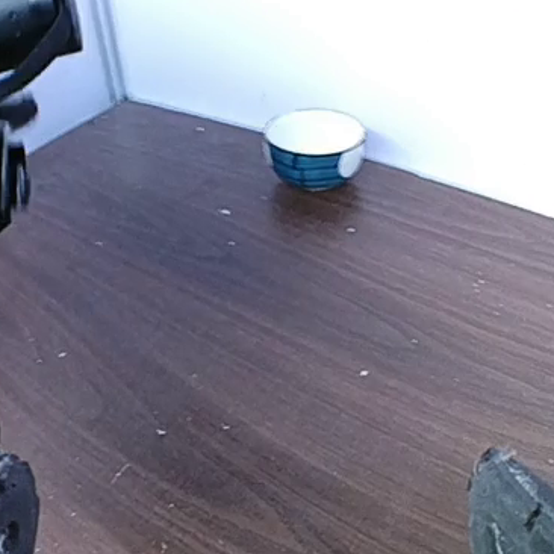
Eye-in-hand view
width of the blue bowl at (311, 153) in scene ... 11 centimetres
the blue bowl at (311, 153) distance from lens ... 53 centimetres
